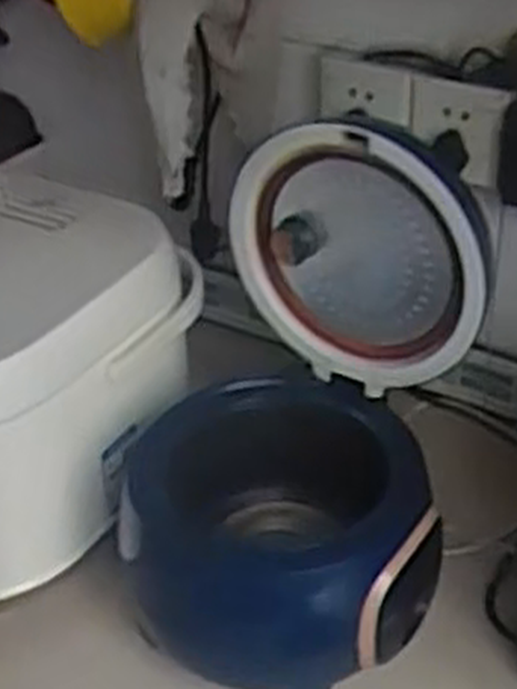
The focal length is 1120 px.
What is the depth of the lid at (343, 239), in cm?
77.6
